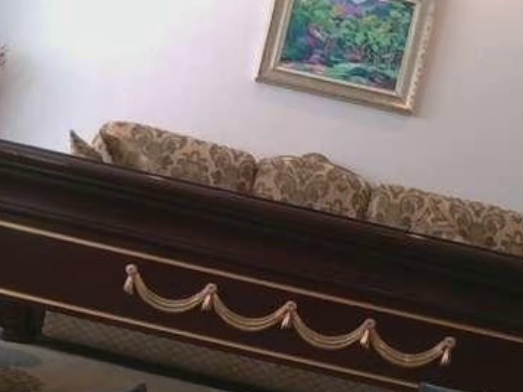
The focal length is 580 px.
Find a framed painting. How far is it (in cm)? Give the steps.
Location: (348, 34)
Edges: (272, 17), (425, 51)
Size in the image = sqrt((425 - 272)**2 + (51 - 17)**2) = 157 px
True size ~ 78.9 cm
Distance from the camera = focal length * true size / size in the image = 580 * 78.9 / 157 = 291.5 cm
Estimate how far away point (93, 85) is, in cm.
291.2
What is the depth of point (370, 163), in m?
2.88
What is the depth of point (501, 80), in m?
2.88
